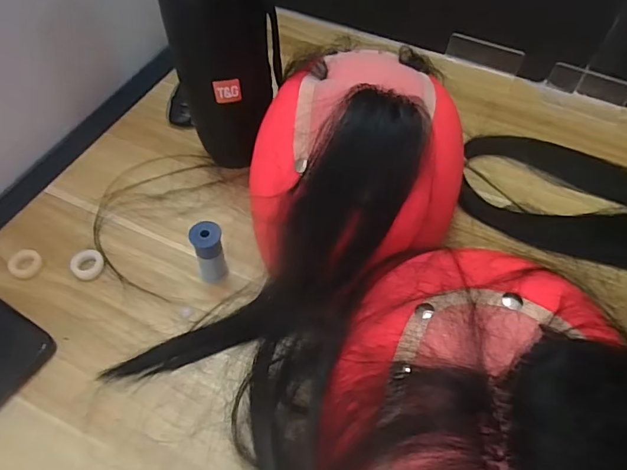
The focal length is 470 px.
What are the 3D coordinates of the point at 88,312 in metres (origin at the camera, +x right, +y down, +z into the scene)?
(-0.165, 0.056, 0.342)

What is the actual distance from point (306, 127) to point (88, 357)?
213mm

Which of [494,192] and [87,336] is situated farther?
[494,192]

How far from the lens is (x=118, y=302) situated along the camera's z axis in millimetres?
346

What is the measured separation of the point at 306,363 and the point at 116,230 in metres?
0.202

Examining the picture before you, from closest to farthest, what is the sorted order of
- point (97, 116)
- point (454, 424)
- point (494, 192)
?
point (454, 424) → point (494, 192) → point (97, 116)

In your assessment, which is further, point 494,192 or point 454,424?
point 494,192

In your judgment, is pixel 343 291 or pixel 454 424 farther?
pixel 343 291

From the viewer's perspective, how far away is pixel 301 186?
287mm

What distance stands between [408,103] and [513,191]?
7.14 inches

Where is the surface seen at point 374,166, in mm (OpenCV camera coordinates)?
(38, -43, 291)

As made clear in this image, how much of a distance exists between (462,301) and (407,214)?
9.4 cm

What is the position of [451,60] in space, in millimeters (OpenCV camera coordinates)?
(155, -196, 524)

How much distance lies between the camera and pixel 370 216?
295 millimetres

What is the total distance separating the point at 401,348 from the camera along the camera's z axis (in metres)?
0.217

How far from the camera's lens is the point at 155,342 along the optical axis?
0.327 m

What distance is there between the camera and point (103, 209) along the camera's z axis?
39.2 centimetres

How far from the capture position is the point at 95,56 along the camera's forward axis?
452 millimetres

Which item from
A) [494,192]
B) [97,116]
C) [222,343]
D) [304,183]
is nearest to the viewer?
[304,183]

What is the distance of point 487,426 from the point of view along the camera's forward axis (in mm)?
191

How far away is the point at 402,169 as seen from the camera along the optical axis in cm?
29.4

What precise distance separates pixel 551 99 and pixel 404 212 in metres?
0.310

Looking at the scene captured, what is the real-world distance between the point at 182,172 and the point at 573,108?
1.331 ft
